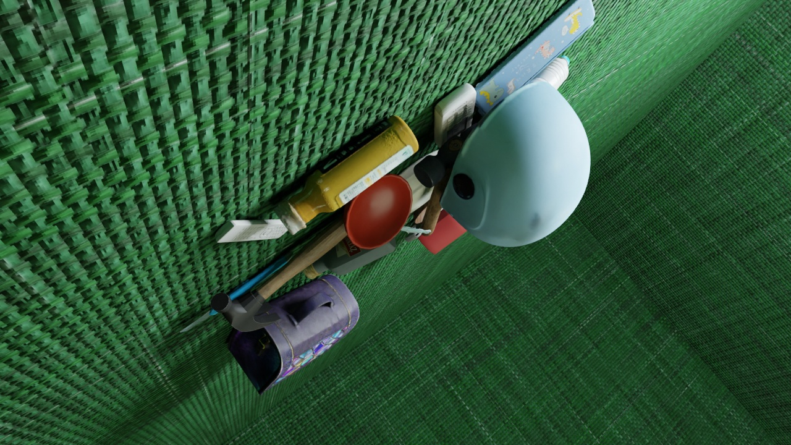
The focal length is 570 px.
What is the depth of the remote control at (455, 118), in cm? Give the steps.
Opposite edges: (470, 84), (437, 145)
Physical size across the line of sight ≈ 10.0 cm
Size in the image = √((470 - 437)² + (145 - 84)²) = 69 px
Distance = focal length · physical size / size in the image = 570 · 10.0 / 69 = 82.6 cm
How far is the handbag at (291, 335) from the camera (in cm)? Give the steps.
Opposite edges: (241, 368), (350, 291)
Physical size across the line of sight ≈ 25.4 cm
Size in the image = √((350 - 241)² + (368 - 291)²) = 133 px
Distance = focal length · physical size / size in the image = 570 · 25.4 / 133 = 108.9 cm
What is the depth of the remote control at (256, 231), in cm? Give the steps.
Opposite edges: (215, 234), (287, 230)
Physical size across the line of sight ≈ 8.9 cm
Size in the image = √((287 - 215)² + (234 - 230)²) = 72 px
Distance = focal length · physical size / size in the image = 570 · 8.9 / 72 = 70.5 cm
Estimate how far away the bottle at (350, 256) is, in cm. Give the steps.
Opposite edges: (309, 278), (394, 239)
Physical size across the line of sight ≈ 15.4 cm
Size in the image = √((394 - 309)² + (278 - 239)²) = 94 px
Distance = focal length · physical size / size in the image = 570 · 15.4 / 94 = 93.4 cm
